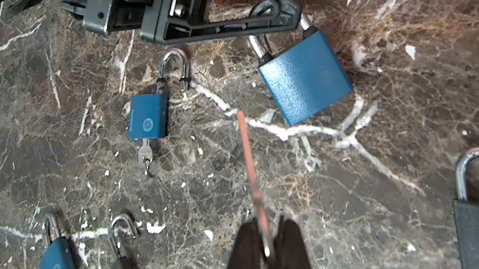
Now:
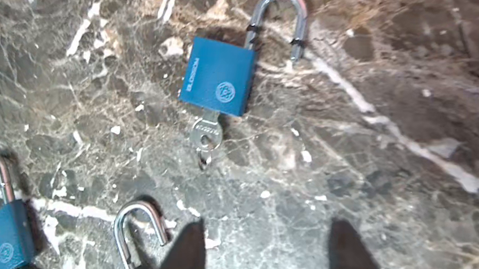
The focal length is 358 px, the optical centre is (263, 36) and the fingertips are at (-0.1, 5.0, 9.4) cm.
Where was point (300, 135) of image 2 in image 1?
[195, 138]
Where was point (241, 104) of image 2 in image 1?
[158, 129]
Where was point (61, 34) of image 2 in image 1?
[75, 122]
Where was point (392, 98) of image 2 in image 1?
[237, 95]
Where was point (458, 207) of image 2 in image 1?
[279, 153]
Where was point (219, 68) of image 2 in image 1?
[142, 111]
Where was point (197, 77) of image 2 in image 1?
[133, 121]
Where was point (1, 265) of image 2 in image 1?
out of view
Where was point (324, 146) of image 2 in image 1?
[208, 140]
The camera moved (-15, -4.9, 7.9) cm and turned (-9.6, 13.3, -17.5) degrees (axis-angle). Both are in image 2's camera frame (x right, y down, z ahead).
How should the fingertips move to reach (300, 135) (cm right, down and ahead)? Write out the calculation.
Same point in image 1: (195, 138)
Lens distortion: small
Corrected for the turn = (195, 138) rotated by (9.6, -13.3, 17.5) degrees = (87, 43)
Disparity in x = 87 - 300 = -213 px
Pixels from centre = 87 - 263 = -176 px
Depth = (focal length * move right - pixels from centre * move ahead) / disparity = (358 * (-15) - (-176) * 7.9) / (-213) = (-5370 - (-1390.4)) / (-213) = -3979.6 / (-213) = 18.7 cm
Right of the camera: about 1.9 cm
Down from the camera: about 4.8 cm
From the fingertips = (right, down, depth) - fingertips = (1.9, 4.8, 18.7) - (-0.1, 5.0, 9.4) = (2.0, -0.2, 9.3) cm
Between the fingers? no
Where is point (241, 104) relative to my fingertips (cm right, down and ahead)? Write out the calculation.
Same point in image 1: (158, 129)
Lens distortion: small
Corrected for the turn = (158, 129) rotated by (9.6, -13.3, 17.5) degrees = (47, 22)
Disparity in x = 47 - 241 = -194 px
Pixels from centre = 47 - 263 = -216 px
Depth = (focal length * move right - pixels from centre * move ahead) / disparity = (358 * (-15) - (-216) * 7.9) / (-194) = (-5370 - (-1706.4)) / (-194) = -3663.6 / (-194) = 18.9 cm
Right of the camera: about -1.2 cm
Down from the camera: about 3.3 cm
From the fingertips = (right, down, depth) - fingertips = (-1.2, 3.3, 18.9) - (-0.1, 5.0, 9.4) = (-1.1, -1.7, 9.5) cm
Between the fingers? no
